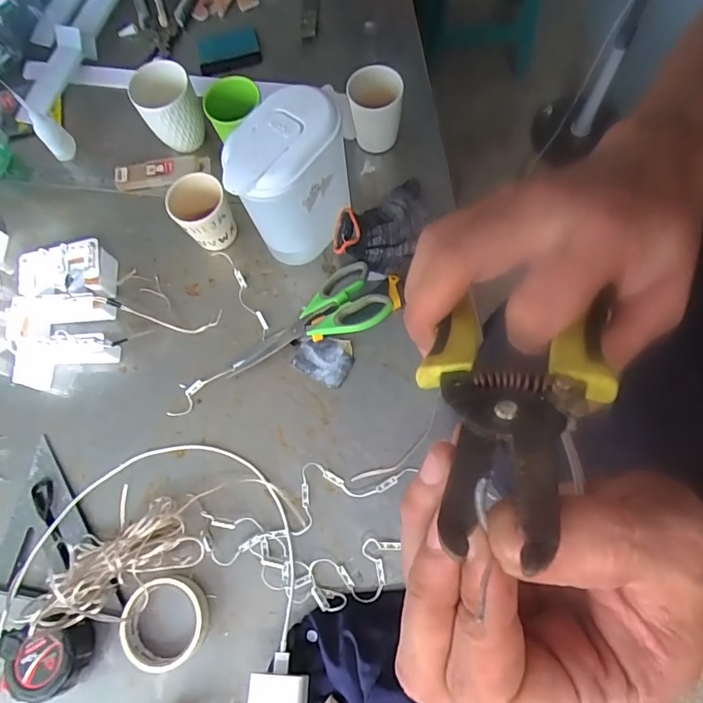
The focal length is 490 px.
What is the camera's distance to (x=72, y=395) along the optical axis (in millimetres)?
652

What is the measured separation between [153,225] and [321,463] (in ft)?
1.378

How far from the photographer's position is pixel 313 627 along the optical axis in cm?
52.3

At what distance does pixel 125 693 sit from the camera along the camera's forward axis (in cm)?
53.7

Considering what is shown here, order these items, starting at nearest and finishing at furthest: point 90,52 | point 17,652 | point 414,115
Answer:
point 17,652, point 414,115, point 90,52

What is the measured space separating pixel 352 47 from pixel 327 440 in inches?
24.94

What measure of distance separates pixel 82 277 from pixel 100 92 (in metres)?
0.353

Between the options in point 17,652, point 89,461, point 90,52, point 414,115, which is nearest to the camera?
point 17,652

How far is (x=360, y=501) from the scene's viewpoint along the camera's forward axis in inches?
22.34

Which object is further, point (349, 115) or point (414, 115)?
point (414, 115)

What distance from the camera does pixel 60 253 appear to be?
0.657 m

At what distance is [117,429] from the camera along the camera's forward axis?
628 millimetres

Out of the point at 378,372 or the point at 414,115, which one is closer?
the point at 378,372

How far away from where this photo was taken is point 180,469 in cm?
59.8

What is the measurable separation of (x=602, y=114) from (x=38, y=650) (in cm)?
165.1

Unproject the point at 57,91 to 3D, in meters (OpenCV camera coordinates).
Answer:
(-0.490, -0.432, 0.819)

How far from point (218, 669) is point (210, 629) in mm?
41

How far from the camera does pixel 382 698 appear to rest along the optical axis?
0.470m

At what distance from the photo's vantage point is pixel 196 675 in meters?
0.539

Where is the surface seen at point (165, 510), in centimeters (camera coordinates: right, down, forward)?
(-21.3, 18.3, 56.6)

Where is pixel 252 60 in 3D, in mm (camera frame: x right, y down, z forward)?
(-162, -473, 801)

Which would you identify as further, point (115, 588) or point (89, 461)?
point (89, 461)

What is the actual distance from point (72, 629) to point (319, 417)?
13.77 inches
